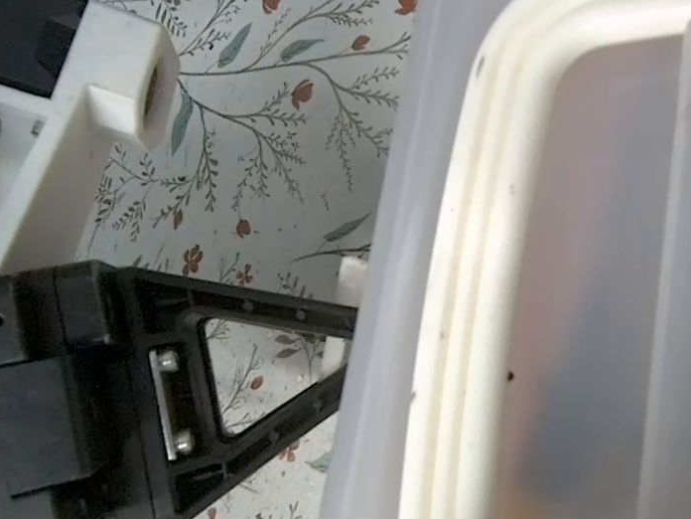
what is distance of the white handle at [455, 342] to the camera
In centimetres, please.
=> 12.6 centimetres.
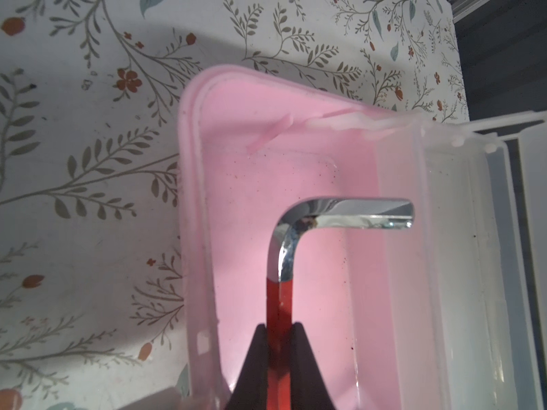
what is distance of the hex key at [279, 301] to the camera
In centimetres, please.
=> 8.6 centimetres.
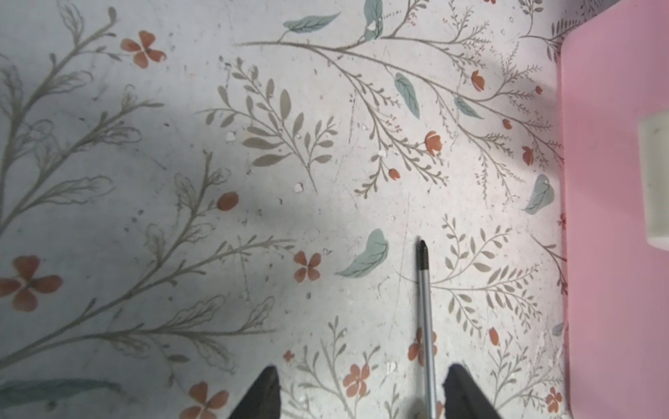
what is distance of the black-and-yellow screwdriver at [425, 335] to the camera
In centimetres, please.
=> 15.3 centimetres.
